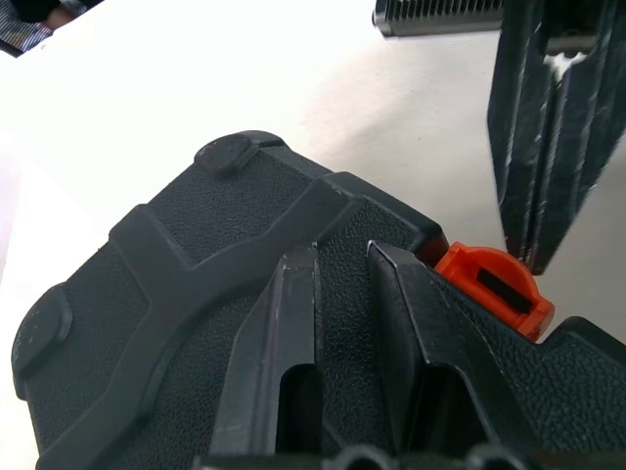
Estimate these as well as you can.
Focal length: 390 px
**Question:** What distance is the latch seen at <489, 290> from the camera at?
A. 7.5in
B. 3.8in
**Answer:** B

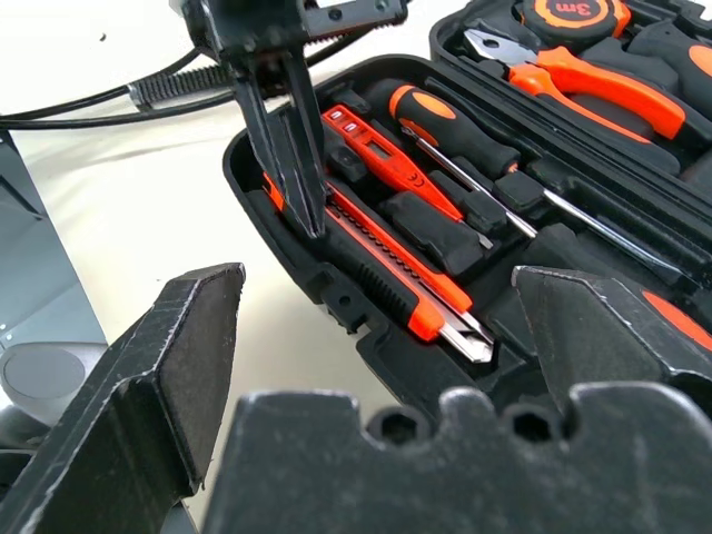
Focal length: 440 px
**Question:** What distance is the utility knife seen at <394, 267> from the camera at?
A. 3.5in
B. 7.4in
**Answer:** B

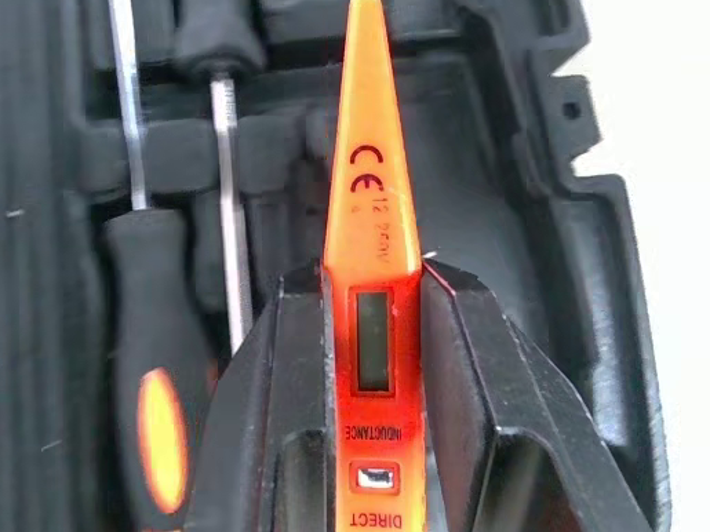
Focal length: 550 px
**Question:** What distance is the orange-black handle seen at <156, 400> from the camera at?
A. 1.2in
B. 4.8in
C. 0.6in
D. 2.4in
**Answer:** B

